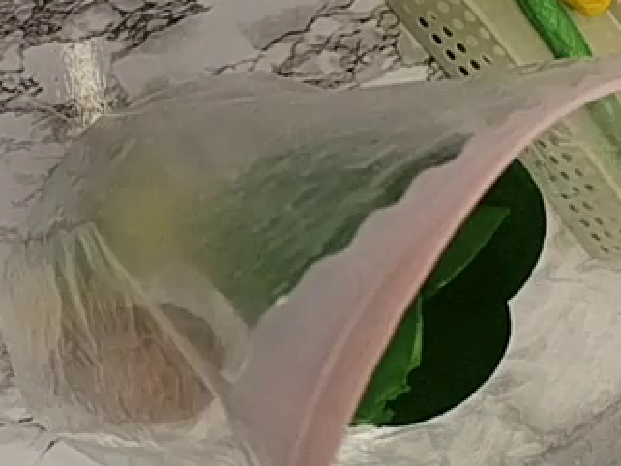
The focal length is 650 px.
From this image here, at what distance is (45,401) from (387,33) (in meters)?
0.335

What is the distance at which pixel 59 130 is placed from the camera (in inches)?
14.65

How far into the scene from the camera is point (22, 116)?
36.5cm

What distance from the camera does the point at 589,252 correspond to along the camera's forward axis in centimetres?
49.0

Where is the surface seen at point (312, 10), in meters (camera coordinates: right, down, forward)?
(0.001, -0.153, 0.433)

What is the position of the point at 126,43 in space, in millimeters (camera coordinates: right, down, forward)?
(-117, -118, 390)

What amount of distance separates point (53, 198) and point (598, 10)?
1.448ft

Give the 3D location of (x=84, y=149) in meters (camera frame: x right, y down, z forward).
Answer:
(-0.135, -0.048, 0.371)

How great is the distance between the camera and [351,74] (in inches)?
17.23

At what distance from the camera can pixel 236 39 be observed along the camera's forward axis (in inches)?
16.28

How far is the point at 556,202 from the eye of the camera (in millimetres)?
474

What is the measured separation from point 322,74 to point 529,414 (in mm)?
293

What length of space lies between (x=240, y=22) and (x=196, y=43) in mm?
35

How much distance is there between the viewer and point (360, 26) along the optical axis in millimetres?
445

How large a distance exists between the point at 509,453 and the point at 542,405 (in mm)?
45

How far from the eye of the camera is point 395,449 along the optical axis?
426 millimetres

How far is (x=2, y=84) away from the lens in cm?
36.2
